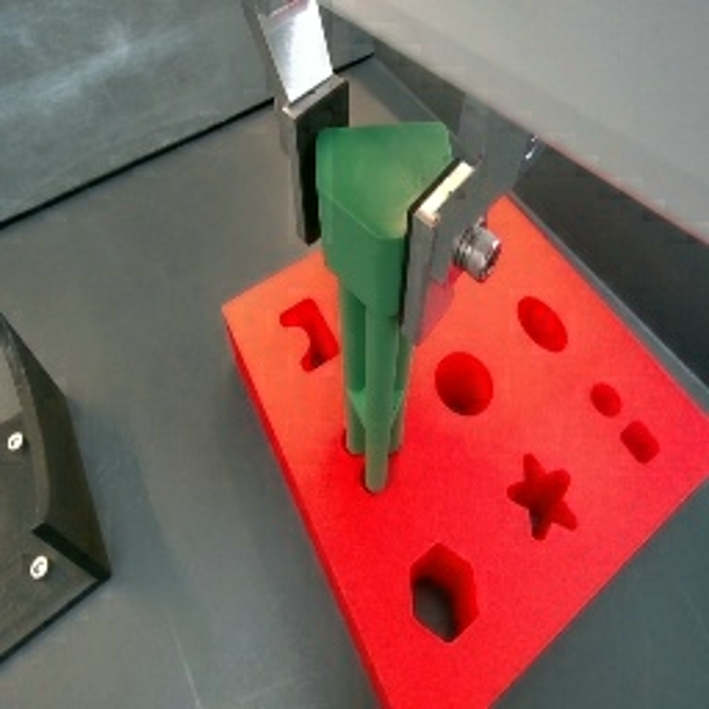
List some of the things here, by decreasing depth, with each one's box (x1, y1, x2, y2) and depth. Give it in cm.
black plastic bracket: [0, 316, 111, 659]; 25.9 cm
red shape sorting board: [224, 199, 709, 709]; 24.9 cm

